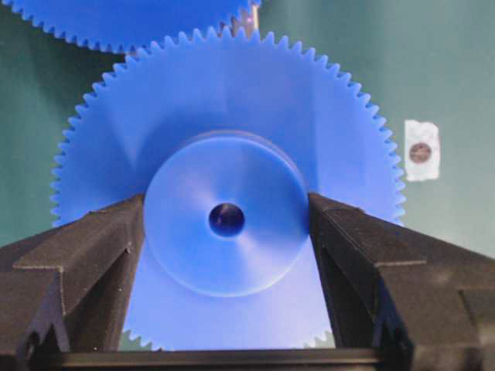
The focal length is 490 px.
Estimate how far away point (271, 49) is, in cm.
14.8
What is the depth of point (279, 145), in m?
0.15
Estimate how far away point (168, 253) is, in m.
0.15
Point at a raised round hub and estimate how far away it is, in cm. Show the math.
Pixel: (227, 221)
Opposite edges: (226, 131), (226, 295)
Size in the image = 295 - 131 = 164 px
Actual size ≈ 5.0 cm
Depth = focal length · actual size / size in the image = 490 · 5.0 / 164 = 14.9 cm
